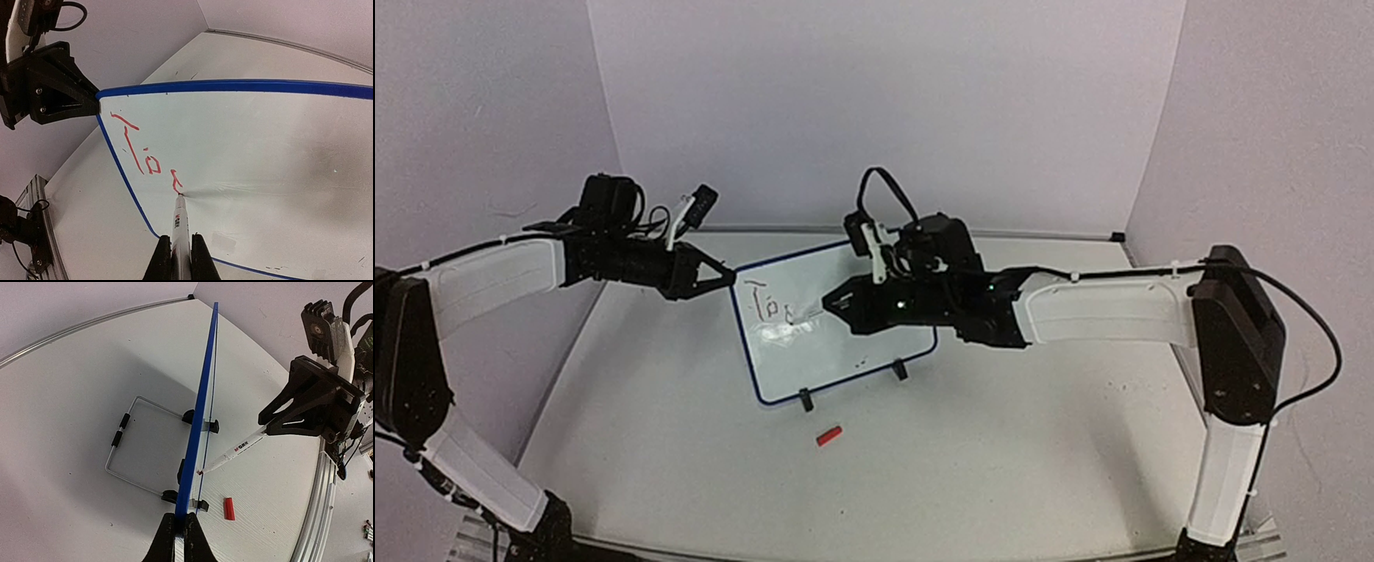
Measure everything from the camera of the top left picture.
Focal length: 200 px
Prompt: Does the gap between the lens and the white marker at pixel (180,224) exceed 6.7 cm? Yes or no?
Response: Yes

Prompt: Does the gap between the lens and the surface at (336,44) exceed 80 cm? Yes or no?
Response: No

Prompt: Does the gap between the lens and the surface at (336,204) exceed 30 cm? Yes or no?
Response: No

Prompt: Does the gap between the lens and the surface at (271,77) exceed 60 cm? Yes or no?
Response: No

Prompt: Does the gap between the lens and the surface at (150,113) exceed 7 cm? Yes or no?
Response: Yes

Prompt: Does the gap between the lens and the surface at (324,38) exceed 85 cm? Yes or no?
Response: No

